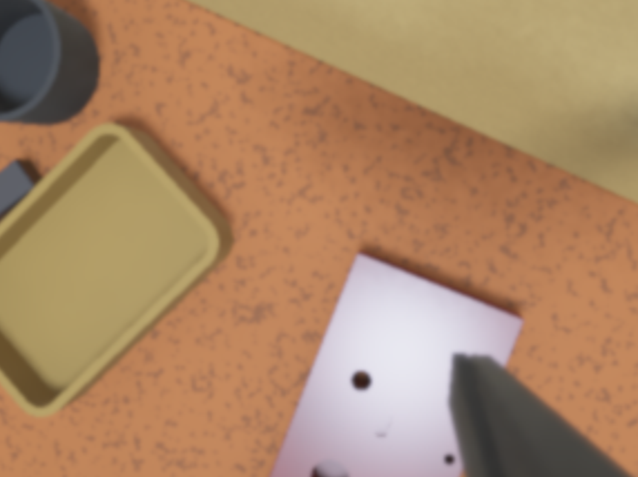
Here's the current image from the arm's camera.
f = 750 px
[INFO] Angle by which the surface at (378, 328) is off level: 0 deg
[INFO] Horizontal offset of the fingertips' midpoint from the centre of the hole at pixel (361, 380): 77 mm
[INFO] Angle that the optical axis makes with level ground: 81 deg
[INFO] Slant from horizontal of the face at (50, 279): 0 deg
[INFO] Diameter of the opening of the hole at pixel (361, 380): 12 mm
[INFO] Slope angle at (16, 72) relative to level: 0 deg
